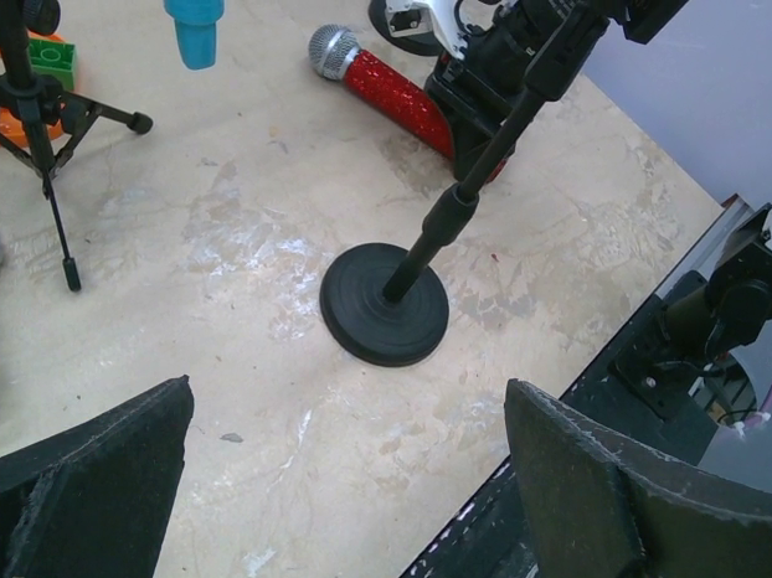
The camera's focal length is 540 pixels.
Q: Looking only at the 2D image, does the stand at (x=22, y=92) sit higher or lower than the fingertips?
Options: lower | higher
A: higher
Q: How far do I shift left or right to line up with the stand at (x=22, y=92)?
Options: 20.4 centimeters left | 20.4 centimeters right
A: 20.4 centimeters left
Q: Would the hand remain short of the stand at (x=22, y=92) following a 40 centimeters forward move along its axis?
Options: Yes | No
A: No
